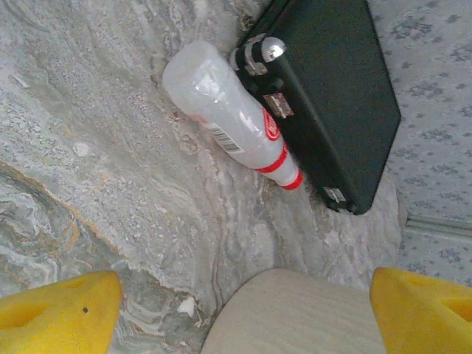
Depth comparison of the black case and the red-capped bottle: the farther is the black case.
